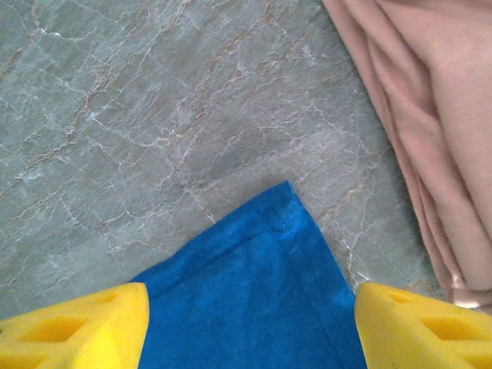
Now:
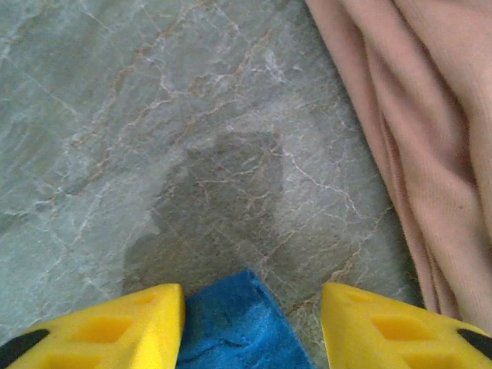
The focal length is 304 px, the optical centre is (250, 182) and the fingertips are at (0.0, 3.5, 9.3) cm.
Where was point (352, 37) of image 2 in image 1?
[358, 34]
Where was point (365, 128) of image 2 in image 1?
[369, 91]
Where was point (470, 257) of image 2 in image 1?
[443, 170]
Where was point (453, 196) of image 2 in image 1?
[424, 126]
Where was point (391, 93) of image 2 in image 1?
[383, 64]
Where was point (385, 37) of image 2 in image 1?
[377, 30]
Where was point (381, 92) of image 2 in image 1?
[377, 64]
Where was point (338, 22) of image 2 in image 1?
[350, 25]
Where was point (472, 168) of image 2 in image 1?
[436, 106]
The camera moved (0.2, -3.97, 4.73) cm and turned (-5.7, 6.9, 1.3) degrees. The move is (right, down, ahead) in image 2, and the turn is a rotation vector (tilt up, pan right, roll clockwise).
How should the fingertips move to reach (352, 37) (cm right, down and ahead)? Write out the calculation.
Match in image 1: (358, 34)
Lens distortion: small
Corrected for the turn = (358, 34) rotated by (5.7, -6.9, -1.3) degrees = (319, -1)
Shift in y = -1 − 37 = -38 px
Pixels from centre = -1 − 182 = -183 px
Depth = (focal length × move down − pixels from centre × move ahead) ÷ shift = (304 × (-3.97) − (-183) × 4.73) ÷ (-38) = (-1206.88 − (-865.59)) ÷ (-38) = -341.29 ÷ (-38) = 9.0 cm
Right of the camera = (x − centre x) × depth ÷ focal length = (352 − 250) × 9.0 ÷ 304 = 3.0 cm
Down from the camera = (y − centre y) × depth ÷ focal length = (37 − 182) × 9.0 ÷ 304 = -4.3 cm
Offset = (right, down, depth) − fingertips = (3.0, -4.3, 9.0) − (0.0, 3.5, 9.3) = (3.0, -7.8, -0.3) cm
Is that point where the fingertips would close? no
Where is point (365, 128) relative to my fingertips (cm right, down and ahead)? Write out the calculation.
Match in image 1: (369, 91)
Lens distortion: small
Corrected for the turn = (369, 91) rotated by (5.7, -6.9, -1.3) degrees = (329, 59)
Shift in y = 59 − 128 = -69 px
Pixels from centre = 59 − 182 = -123 px
Depth = (focal length × move down − pixels from centre × move ahead) ÷ shift = (304 × (-3.97) − (-123) × 4.73) ÷ (-69) = (-1206.88 − (-581.79)) ÷ (-69) = -625.09 ÷ (-69) = 9.1 cm
Right of the camera = (x − centre x) × depth ÷ focal length = (365 − 250) × 9.1 ÷ 304 = 3.4 cm
Down from the camera = (y − centre y) × depth ÷ focal length = (128 − 182) × 9.1 ÷ 304 = -1.6 cm
Offset = (right, down, depth) − fingertips = (3.4, -1.6, 9.1) − (0.0, 3.5, 9.3) = (3.4, -5.1, -0.2) cm
Is that point where the fingertips would close? no
